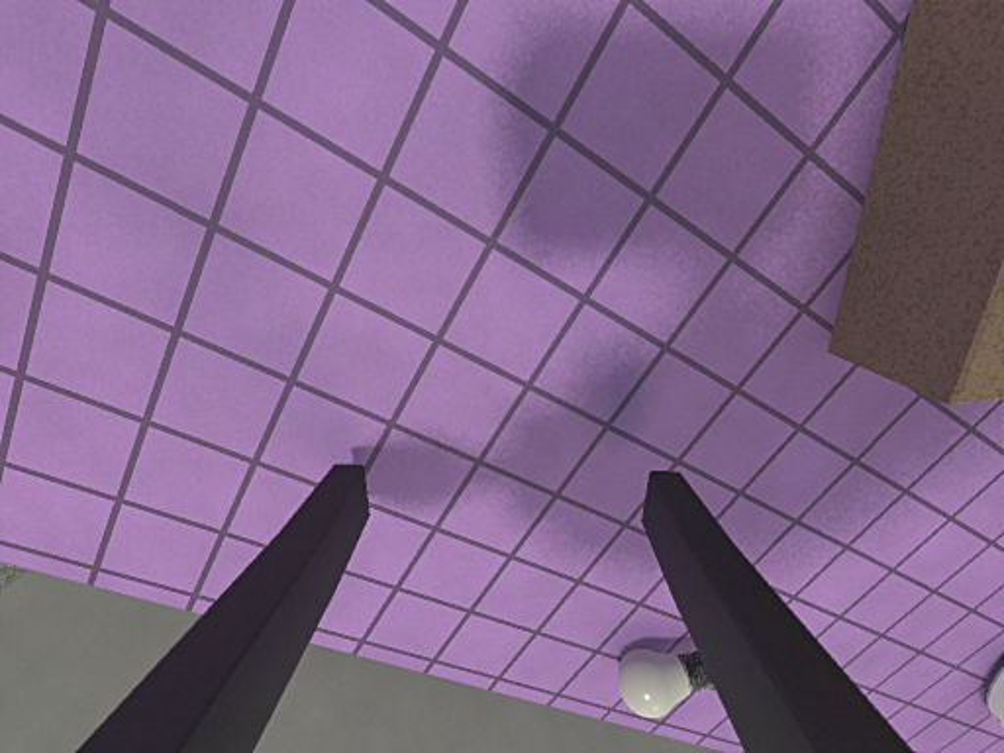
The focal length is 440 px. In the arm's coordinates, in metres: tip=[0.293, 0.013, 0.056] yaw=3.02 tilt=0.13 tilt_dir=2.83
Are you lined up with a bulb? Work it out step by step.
Bulb: pixel (659, 679)
Where the gripper would land: (500, 464)
Error right in the image ≈ 0.053 m
Error up in the image ≈ -0.079 m
Image right, in the arm's axes = (cos(yaw), sin(yaw)) = (cos(3.02), sin(3.02)) = (-0.993, 0.121)
Image up, in the arm's axes = (-sin(yaw), cos(yaw)) = (-0.121, -0.993)
Move = error right × image right + error up × image up = 0.053 × (-0.993, 0.121) + (-0.079) × (-0.121, -0.993) = (-0.043, 0.085) m
Target = tip + move = (0.293, 0.013) + (-0.043, 0.085) = (0.250, 0.098) m
Distance to move = √((-0.043)² + 0.085²) = 0.095 m
Lined up (within 0.02 m)? 0.095 ≥ 0.02, so no
